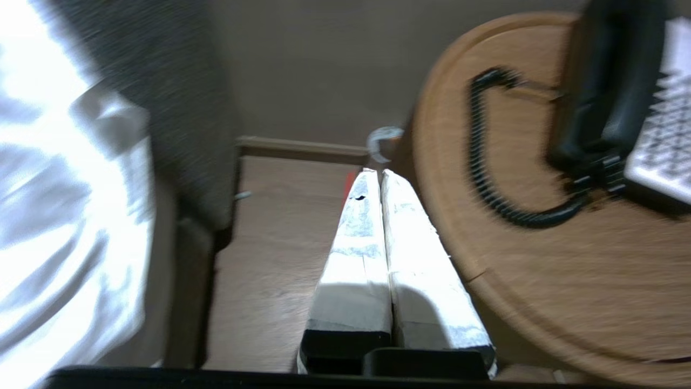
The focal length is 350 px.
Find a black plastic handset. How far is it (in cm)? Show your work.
Location: (612, 60)
Edges: (562, 76), (652, 94)
Size in the image = √((652 − 562)² + (94 − 76)²) = 92 px
Actual size ≈ 8.4 cm
Depth = focal length × actual size / size in the image = 350 × 8.4 / 92 = 32.0 cm
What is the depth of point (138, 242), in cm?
33.1
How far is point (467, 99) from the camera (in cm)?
35.8
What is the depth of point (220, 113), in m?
0.64
